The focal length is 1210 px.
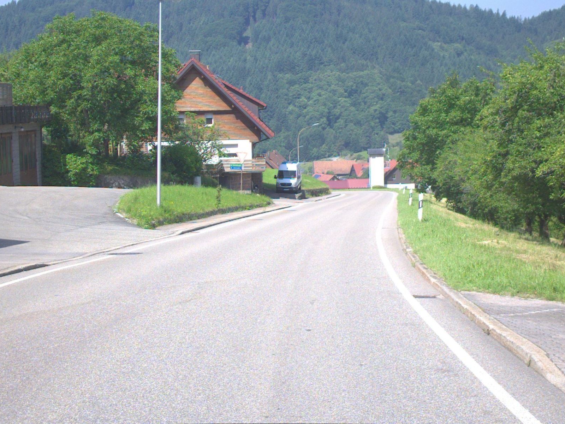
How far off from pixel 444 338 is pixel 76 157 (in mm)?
68813

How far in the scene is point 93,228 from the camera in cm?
3735

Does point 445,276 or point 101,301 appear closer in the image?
point 101,301

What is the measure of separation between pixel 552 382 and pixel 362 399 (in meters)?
1.83

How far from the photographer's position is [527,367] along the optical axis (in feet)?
34.8

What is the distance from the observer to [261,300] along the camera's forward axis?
1627cm

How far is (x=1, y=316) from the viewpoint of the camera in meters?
14.1

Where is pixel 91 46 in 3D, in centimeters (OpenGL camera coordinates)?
(-1232, 1063, -7808)

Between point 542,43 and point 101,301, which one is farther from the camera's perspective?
point 542,43

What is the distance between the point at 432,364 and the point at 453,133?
69439 millimetres

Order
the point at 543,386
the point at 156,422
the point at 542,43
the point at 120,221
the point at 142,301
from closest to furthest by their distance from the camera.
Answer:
the point at 156,422, the point at 543,386, the point at 142,301, the point at 542,43, the point at 120,221

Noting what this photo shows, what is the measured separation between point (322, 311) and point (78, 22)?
6759cm

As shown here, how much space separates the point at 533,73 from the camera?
29030 mm

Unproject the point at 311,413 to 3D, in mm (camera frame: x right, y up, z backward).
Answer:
(200, -1380, -8338)

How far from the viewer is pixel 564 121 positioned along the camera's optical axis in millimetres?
28326

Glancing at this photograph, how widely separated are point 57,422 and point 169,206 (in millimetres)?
37580

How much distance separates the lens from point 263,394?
29.5 feet

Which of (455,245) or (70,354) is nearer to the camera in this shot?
(70,354)

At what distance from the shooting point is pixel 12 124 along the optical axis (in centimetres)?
7108

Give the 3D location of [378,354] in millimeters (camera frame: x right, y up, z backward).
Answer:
(896, -1318, -11287)

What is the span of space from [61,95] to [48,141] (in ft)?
10.3

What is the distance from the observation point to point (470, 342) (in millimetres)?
12135

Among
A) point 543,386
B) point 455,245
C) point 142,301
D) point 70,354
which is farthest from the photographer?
point 455,245
